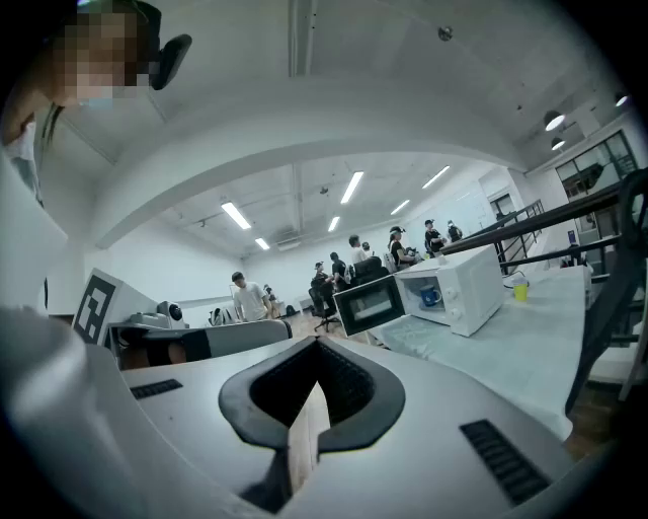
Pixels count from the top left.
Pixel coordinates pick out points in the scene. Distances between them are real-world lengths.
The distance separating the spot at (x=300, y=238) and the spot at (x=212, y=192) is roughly 320.4 cm.
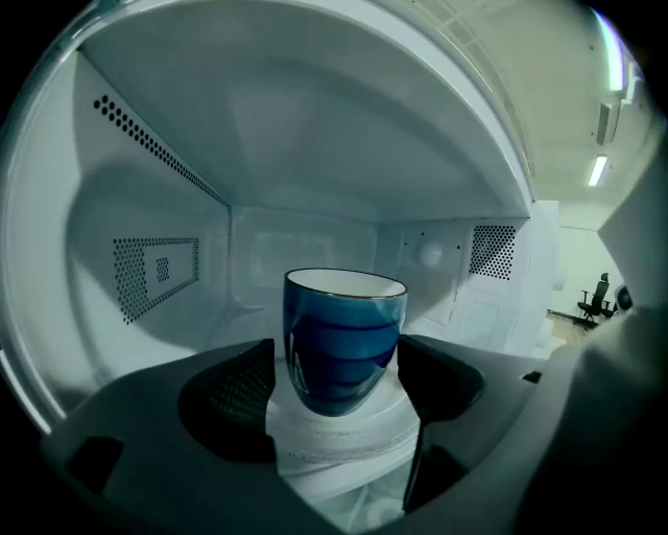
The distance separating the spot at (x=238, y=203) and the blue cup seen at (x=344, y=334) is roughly 23.4 cm.
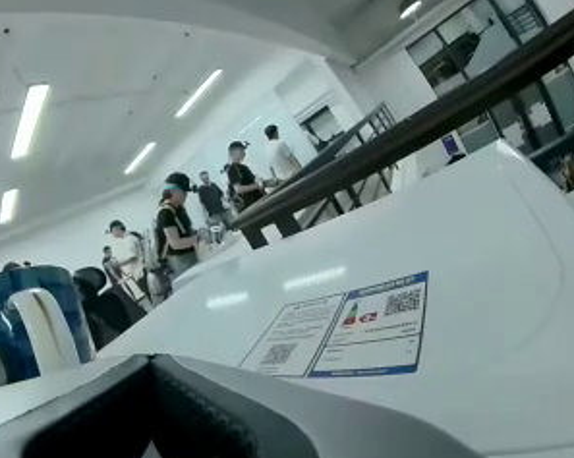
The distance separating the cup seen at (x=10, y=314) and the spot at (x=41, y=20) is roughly 318.2 cm.
